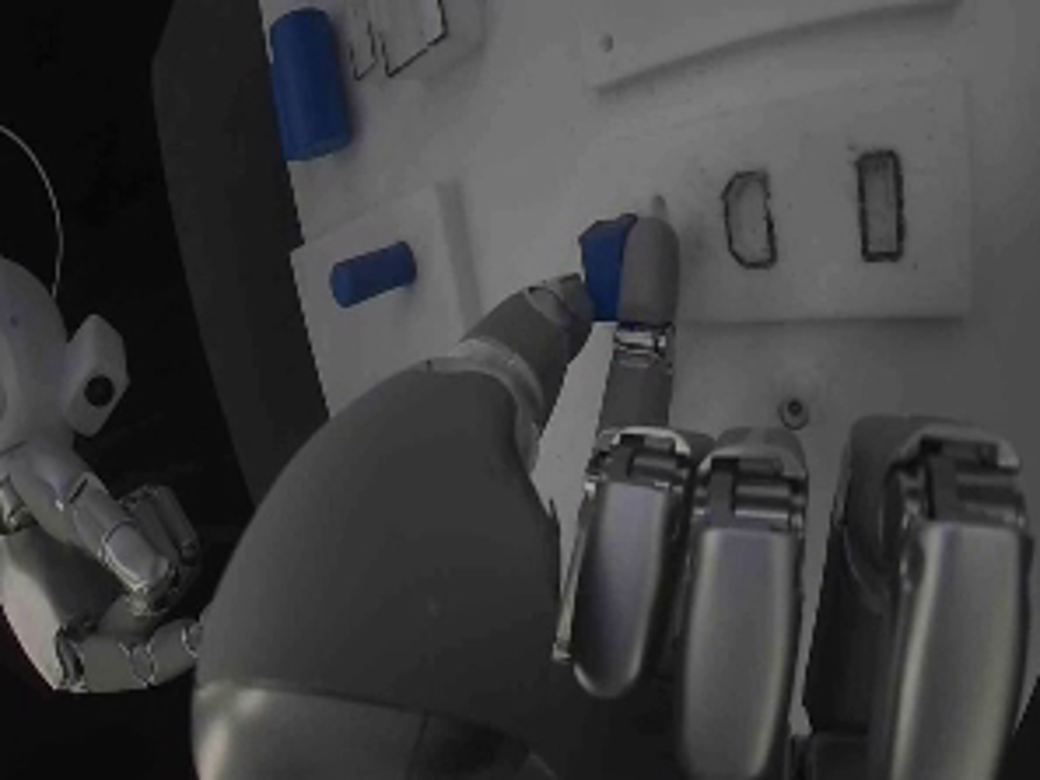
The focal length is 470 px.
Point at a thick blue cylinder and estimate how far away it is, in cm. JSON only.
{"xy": [306, 85], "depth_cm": 19.5}
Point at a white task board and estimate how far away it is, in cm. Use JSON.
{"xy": [810, 148], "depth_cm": 11.0}
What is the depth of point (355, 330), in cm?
25.3
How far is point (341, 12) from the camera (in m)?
0.197
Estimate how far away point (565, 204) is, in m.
0.166
